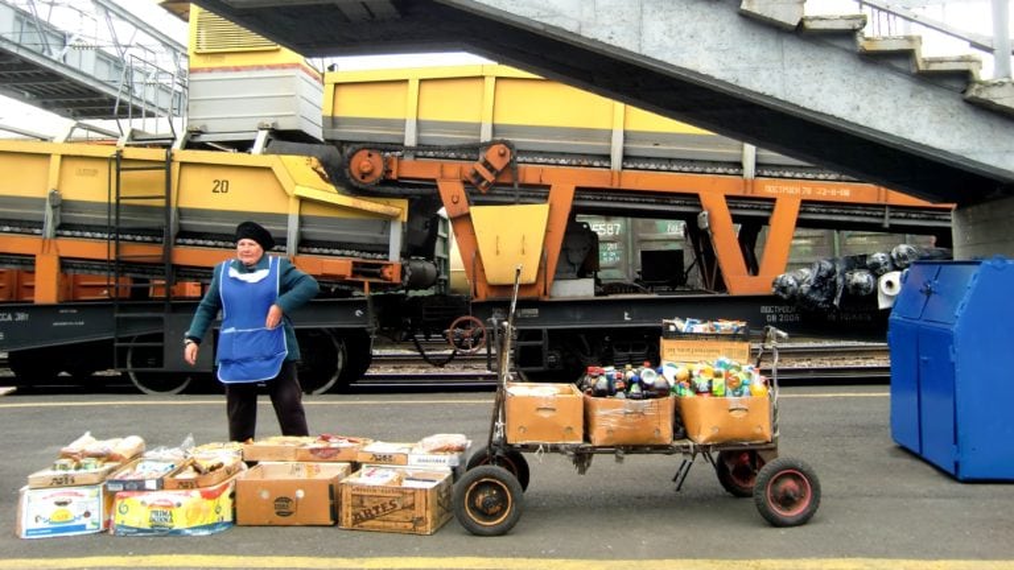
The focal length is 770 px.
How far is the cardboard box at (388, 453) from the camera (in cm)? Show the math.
Edges: (358, 452), (409, 454)
Real span ≈ 28.9 cm
Apparent span = √((409 − 358)² + (454 − 452)²) = 51 px
Depth = focal length × real span ÷ apparent span = 770 × 28.9 ÷ 51 = 436.3 cm
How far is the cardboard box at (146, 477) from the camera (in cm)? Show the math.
Edges: (106, 484), (178, 464)
Real span ≈ 38.6 cm
Apparent span = √((178 − 106)² + (484 − 464)²) = 75 px
Depth = focal length × real span ÷ apparent span = 770 × 38.6 ÷ 75 = 396.3 cm
